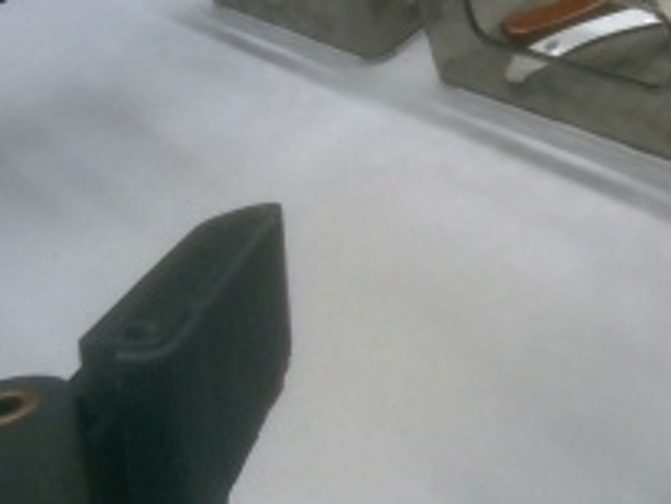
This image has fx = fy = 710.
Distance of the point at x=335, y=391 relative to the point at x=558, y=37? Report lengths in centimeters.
That's roughly 16.5 cm.
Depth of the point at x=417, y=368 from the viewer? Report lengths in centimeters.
It's about 21.4 cm away.
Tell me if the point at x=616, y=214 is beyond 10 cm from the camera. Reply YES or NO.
YES
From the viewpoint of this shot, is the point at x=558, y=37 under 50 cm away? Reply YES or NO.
YES
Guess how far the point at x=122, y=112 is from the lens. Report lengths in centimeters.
36.8 cm, roughly.
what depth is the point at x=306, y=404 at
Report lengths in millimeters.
Roughly 219 mm.
